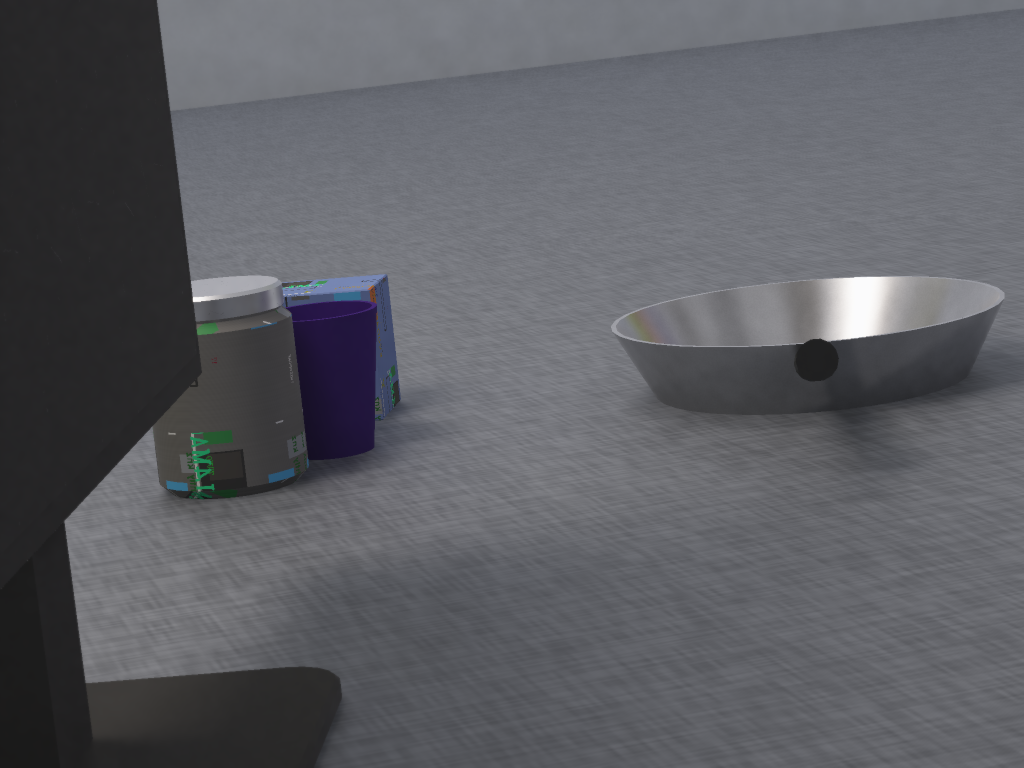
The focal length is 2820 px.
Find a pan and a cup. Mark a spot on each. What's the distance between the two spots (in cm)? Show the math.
Pan: at (803, 320), depth ≈ 182.8 cm
Cup: at (337, 375), depth ≈ 163.0 cm
Offset in the image plane ≈ 29.2 cm
Depth offset = 182.8 - 163.0 = 19.8 cm
Straight-line distance = √(offset in the image plane² + depth offset²) = √(29.2² + 19.8²) = 35.3 cm
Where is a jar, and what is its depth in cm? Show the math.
Location: (236, 397)
Edges: (211, 278), (236, 496)
Size in the image = √((236 - 211)² + (496 - 278)²) = 219 px
True size ≈ 12.7 cm
Depth = focal length · true size / size in the image = 2820 · 12.7 / 219 = 163.5 cm
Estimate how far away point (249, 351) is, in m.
1.549
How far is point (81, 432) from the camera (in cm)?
108.0
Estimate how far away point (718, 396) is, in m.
1.650
